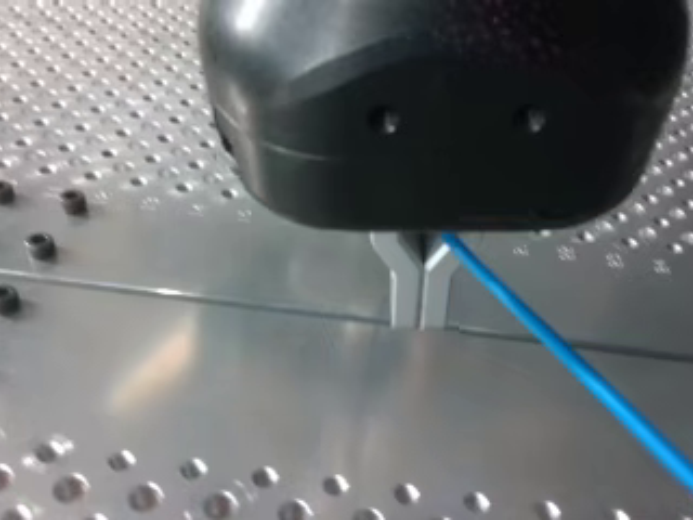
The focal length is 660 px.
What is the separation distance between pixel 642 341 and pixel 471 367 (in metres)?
0.070

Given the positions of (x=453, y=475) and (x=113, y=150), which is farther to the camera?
(x=113, y=150)

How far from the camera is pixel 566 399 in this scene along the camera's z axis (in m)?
0.216

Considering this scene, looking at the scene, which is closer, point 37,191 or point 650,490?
point 650,490

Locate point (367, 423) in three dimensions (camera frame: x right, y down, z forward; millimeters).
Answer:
(6, 51, 202)

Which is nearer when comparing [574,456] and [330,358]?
[574,456]

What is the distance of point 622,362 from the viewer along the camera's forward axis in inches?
9.11

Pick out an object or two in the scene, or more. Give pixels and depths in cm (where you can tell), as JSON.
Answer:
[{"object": "blue cable", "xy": [579, 375]}, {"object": "perforated table", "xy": [174, 369], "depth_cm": 21.3}]

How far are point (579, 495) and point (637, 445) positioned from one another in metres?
0.030

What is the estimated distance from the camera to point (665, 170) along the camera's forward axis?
0.349 metres

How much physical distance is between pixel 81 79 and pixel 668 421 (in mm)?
331

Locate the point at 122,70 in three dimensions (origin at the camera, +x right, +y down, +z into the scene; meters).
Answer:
(-0.127, -0.107, 0.383)

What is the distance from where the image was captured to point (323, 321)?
0.236m

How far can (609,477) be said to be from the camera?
0.633 ft

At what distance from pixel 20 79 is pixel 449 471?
31.0 cm

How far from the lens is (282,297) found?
24.4cm

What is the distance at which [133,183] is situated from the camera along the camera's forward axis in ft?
0.974

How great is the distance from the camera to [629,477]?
19.3 centimetres
